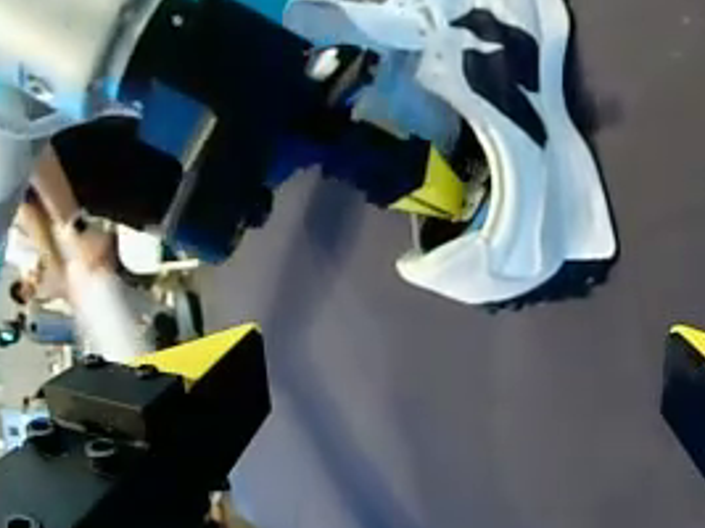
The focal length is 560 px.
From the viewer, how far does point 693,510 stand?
26.6 cm

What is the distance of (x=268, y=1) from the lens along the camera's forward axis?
0.516m

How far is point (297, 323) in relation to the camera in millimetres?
676

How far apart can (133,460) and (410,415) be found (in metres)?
0.443

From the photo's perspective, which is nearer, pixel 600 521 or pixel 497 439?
pixel 600 521

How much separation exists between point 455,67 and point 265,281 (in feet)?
1.685

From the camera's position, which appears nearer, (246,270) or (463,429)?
(463,429)

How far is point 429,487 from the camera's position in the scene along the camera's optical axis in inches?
18.79

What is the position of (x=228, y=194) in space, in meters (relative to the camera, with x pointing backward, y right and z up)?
(-0.228, -0.052, 0.027)

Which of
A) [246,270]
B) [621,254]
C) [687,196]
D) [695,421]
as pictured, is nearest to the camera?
[695,421]

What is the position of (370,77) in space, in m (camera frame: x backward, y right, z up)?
(-0.231, 0.007, 0.080)

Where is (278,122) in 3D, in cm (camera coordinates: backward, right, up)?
(-23.6, -3.3, 6.0)

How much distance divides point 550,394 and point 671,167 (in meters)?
0.173

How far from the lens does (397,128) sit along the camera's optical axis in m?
0.306

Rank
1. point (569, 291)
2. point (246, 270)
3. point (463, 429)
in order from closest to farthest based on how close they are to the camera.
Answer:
point (569, 291) → point (463, 429) → point (246, 270)

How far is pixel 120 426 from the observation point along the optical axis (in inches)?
2.95

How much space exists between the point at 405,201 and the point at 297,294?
0.382 metres

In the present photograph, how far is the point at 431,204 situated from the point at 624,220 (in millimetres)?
116

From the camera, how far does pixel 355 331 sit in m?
0.563

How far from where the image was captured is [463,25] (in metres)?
0.308

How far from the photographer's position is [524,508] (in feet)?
1.256

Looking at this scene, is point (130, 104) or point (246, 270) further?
point (246, 270)

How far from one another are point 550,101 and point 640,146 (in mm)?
63
